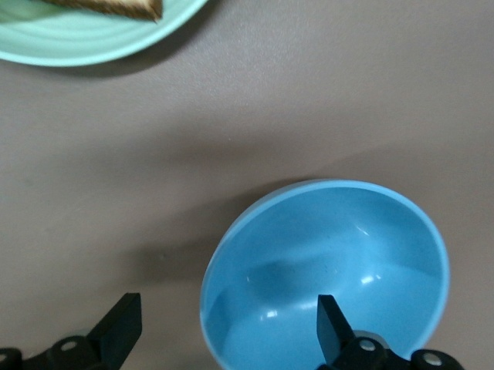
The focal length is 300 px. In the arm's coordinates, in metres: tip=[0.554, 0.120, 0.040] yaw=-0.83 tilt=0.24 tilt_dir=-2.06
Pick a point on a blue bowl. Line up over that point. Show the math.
Blue bowl: pixel (352, 240)
Spot straight below the gripper: (229, 280)
Gap right in the picture ≈ 0.079 m
Gap up in the picture ≈ 0.017 m
Picture right, in the arm's axes = (cos(yaw), sin(yaw)) = (cos(-0.83), sin(-0.83)) = (0.675, -0.738)
Picture up, in the arm's axes = (-sin(yaw), cos(yaw)) = (0.738, 0.675)
Move = gap right · picture right + gap up · picture up = 0.079 · (0.675, -0.738) + 0.017 · (0.738, 0.675) = (0.066, -0.047) m
Target = tip + move = (0.554, 0.120) + (0.066, -0.047) = (0.620, 0.073) m
Distance to move = √(0.066² + (-0.047)²) = 0.081 m
Lined up already (within 0.02 m)? 0.081 ≥ 0.02, so no
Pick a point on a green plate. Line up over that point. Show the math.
Green plate: pixel (42, 34)
Spot straight below the gripper: (229, 280)
Gap right in the picture ≈ -0.088 m
Gap up in the picture ≈ 0.140 m
Picture right, in the arm's axes = (cos(yaw), sin(yaw)) = (cos(-0.83), sin(-0.83)) = (0.675, -0.738)
Picture up, in the arm's axes = (-sin(yaw), cos(yaw)) = (0.738, 0.675)
Move = gap right · picture right + gap up · picture up = -0.088 · (0.675, -0.738) + 0.140 · (0.738, 0.675) = (0.044, 0.159) m
Target = tip + move = (0.554, 0.120) + (0.044, 0.159) = (0.598, 0.279) m
Distance to move = √(0.044² + 0.159²) = 0.165 m
Lined up already (within 0.02 m)? 0.165 ≥ 0.02, so no
